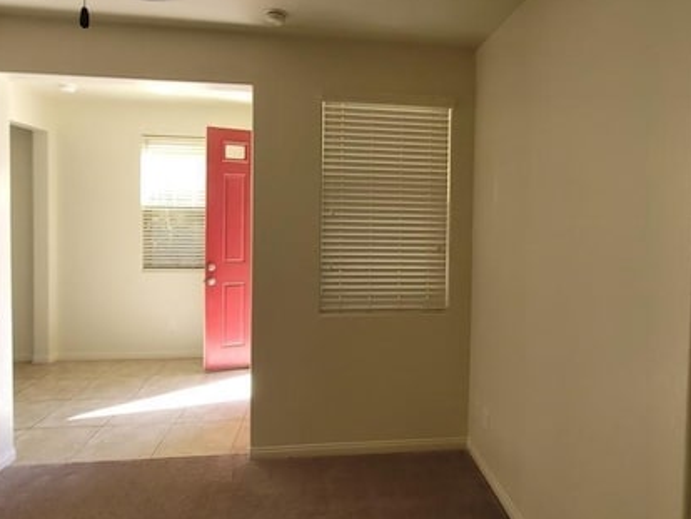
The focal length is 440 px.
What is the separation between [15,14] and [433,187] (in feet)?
8.20

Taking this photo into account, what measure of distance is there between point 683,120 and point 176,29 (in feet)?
8.27

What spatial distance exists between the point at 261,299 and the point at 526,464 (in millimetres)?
1651

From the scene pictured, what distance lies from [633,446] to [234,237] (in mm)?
3557

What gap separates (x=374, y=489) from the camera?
247 cm

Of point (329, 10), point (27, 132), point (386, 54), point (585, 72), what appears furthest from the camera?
point (27, 132)

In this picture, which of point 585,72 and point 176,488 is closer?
point 585,72

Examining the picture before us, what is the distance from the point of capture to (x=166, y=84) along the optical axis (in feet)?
8.44

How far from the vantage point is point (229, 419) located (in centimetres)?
334

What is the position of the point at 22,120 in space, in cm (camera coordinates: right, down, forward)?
(-276, -122, 393)

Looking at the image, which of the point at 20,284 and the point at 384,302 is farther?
the point at 20,284

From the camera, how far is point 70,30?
97.0 inches

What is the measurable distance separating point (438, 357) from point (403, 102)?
1.62 m

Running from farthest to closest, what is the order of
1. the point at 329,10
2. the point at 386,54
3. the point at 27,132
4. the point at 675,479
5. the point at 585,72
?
the point at 27,132
the point at 386,54
the point at 329,10
the point at 585,72
the point at 675,479

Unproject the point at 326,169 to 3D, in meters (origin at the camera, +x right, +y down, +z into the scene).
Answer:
(-0.10, -0.56, 2.66)

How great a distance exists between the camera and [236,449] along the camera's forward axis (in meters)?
2.92

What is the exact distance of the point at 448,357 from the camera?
2.81 m

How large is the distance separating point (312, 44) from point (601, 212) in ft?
6.29

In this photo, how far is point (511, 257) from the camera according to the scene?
2173 millimetres

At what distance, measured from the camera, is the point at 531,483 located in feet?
6.57

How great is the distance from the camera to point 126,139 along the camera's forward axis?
14.5 feet

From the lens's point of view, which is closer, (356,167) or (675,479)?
(675,479)

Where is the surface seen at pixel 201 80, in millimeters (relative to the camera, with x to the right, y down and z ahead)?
(-822, -1043, 2532)
